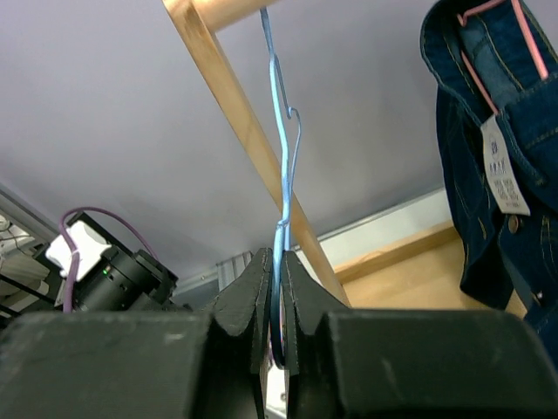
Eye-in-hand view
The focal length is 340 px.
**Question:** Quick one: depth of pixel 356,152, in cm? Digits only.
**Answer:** 69.1

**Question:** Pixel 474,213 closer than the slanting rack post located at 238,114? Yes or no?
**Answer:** No

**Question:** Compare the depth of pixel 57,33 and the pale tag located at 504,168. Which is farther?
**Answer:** pixel 57,33

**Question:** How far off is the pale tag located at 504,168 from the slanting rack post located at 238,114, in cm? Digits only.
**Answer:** 22.7

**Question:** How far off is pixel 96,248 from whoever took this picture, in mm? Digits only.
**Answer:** 400

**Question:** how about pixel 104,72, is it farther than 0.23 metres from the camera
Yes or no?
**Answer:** Yes

